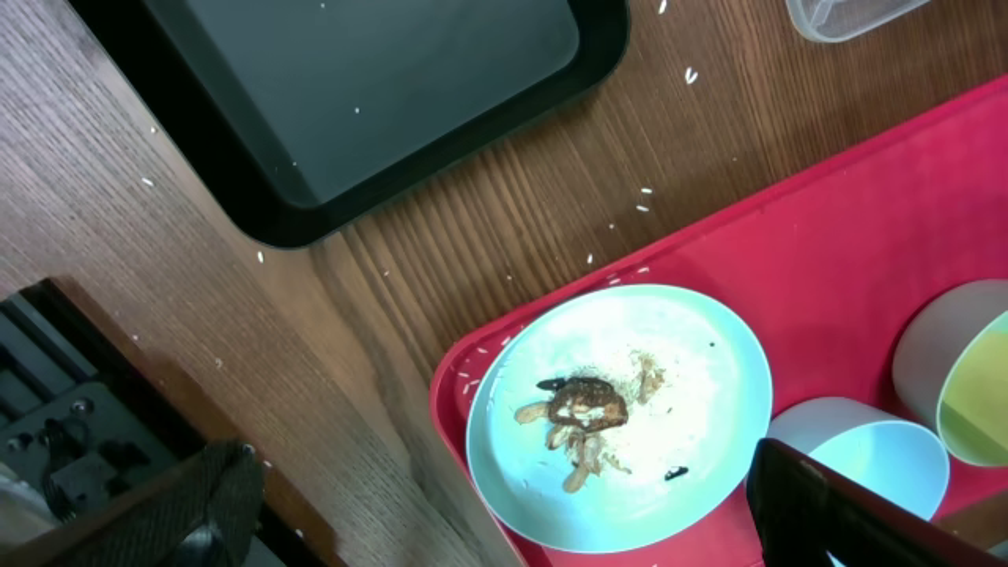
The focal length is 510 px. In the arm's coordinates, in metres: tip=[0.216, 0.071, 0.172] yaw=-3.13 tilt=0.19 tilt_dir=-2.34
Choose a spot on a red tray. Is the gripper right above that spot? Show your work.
Red tray: pixel (827, 257)
Where the gripper would land: (457, 236)
Offset right in the picture ≈ 0.219 m
Offset up in the picture ≈ -0.017 m
Picture right, in the arm's axes = (cos(yaw), sin(yaw)) = (cos(-3.13), sin(-3.13)) = (-1.000, -0.012)
Picture up, in the arm's axes = (-sin(yaw), cos(yaw)) = (0.012, -1.000)
Move = offset right * picture right + offset up * picture up = 0.219 * (-1.000, -0.012) + (-0.017) * (0.012, -1.000) = (-0.219, 0.014) m
New position = tip + move = (0.216, 0.071) + (-0.219, 0.014) = (-0.003, 0.085) m
Distance to move = sqrt((-0.219)^2 + 0.014^2) = 0.219 m
Lined up (within 0.02 m)? 0.219 >= 0.02, so no
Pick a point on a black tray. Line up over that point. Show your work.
Black tray: pixel (274, 203)
Where the gripper would land: (457, 236)
Offset right in the picture ≈ -0.089 m
Offset up in the picture ≈ 0.020 m
Picture right, in the arm's axes = (cos(yaw), sin(yaw)) = (cos(-3.13), sin(-3.13)) = (-1.000, -0.012)
Picture up, in the arm's axes = (-sin(yaw), cos(yaw)) = (0.012, -1.000)
Move = offset right * picture right + offset up * picture up = -0.089 * (-1.000, -0.012) + 0.020 * (0.012, -1.000) = (0.089, -0.019) m
New position = tip + move = (0.216, 0.071) + (0.089, -0.019) = (0.305, 0.052) m
Distance to move = sqrt(0.089^2 + (-0.019)^2) = 0.091 m
Lined up before the move (within 0.02 m)? 0.091 >= 0.02, so no
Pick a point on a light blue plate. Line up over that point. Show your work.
Light blue plate: pixel (610, 518)
Where the gripper would land: (457, 236)
Offset right in the picture ≈ 0.095 m
Offset up in the picture ≈ -0.189 m
Picture right, in the arm's axes = (cos(yaw), sin(yaw)) = (cos(-3.13), sin(-3.13)) = (-1.000, -0.012)
Picture up, in the arm's axes = (-sin(yaw), cos(yaw)) = (0.012, -1.000)
Move = offset right * picture right + offset up * picture up = 0.095 * (-1.000, -0.012) + (-0.189) * (0.012, -1.000) = (-0.097, 0.188) m
New position = tip + move = (0.216, 0.071) + (-0.097, 0.188) = (0.119, 0.259) m
Distance to move = sqrt((-0.097)^2 + 0.188^2) = 0.212 m
Lined up before the move (within 0.02 m)? 0.212 >= 0.02, so no
